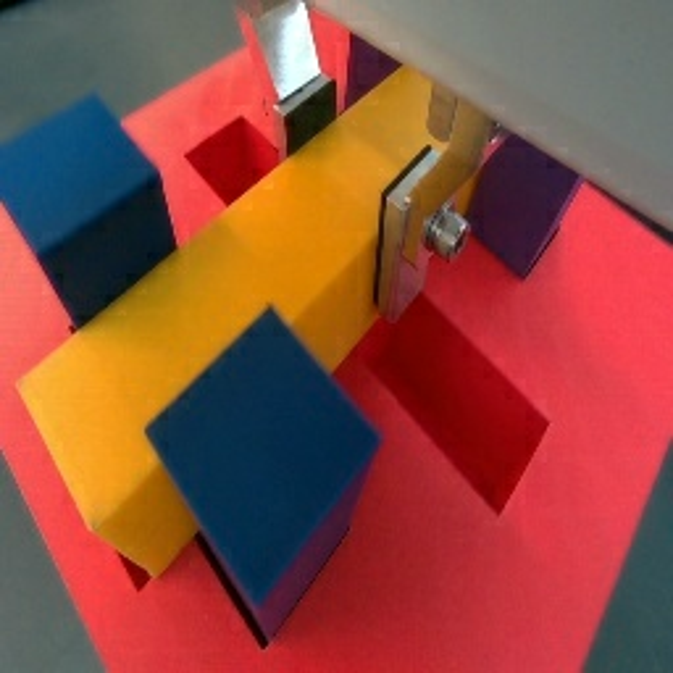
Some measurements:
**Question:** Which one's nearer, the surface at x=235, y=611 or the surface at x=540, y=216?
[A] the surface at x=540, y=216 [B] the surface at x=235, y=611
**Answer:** B

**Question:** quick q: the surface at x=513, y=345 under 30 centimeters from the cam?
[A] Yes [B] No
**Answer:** A

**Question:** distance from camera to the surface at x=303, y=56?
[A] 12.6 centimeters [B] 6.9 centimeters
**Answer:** A

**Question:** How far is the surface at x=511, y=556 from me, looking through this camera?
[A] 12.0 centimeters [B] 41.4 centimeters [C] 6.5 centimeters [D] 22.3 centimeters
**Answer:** A

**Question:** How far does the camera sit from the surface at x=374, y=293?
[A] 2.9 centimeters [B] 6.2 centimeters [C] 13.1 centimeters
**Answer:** C

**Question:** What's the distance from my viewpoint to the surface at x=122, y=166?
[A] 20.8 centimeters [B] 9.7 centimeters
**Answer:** B

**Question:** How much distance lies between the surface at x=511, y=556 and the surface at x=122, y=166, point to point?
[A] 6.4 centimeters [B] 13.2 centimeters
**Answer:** B

